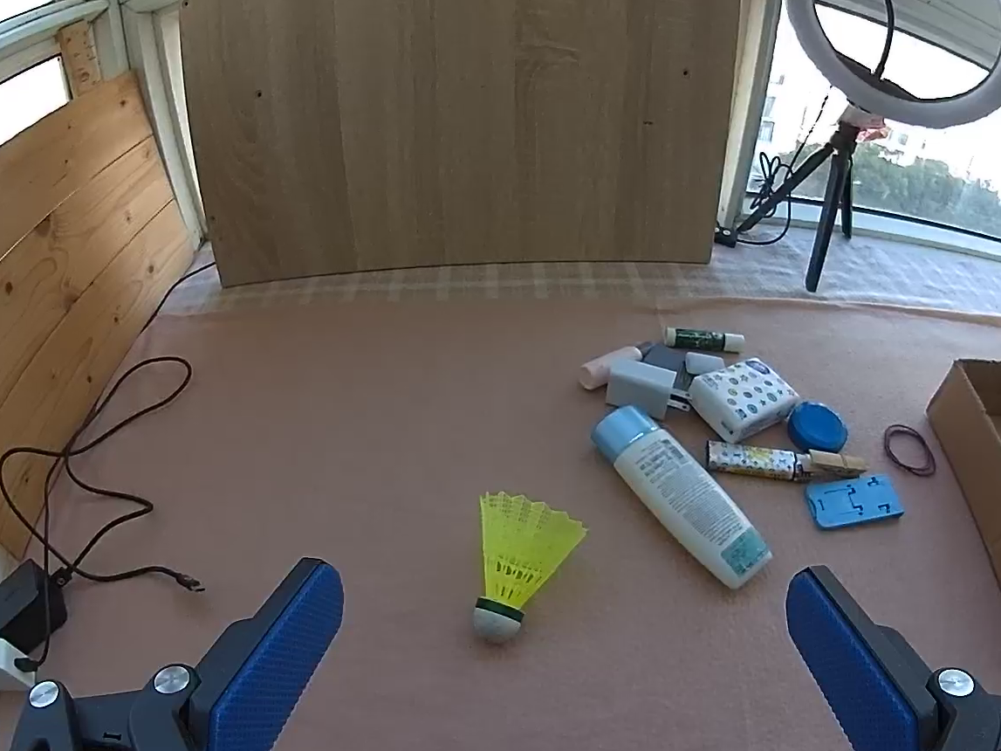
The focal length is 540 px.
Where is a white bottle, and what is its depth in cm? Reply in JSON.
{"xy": [682, 494], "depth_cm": 32.5}
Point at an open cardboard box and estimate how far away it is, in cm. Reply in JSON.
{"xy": [991, 458], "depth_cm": 31.9}
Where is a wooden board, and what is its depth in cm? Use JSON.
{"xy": [459, 73], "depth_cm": 41.5}
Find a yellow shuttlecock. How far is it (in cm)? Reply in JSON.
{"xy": [522, 568], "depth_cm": 28.2}
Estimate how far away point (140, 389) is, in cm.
39.4
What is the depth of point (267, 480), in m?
0.344
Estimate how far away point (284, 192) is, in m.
0.459
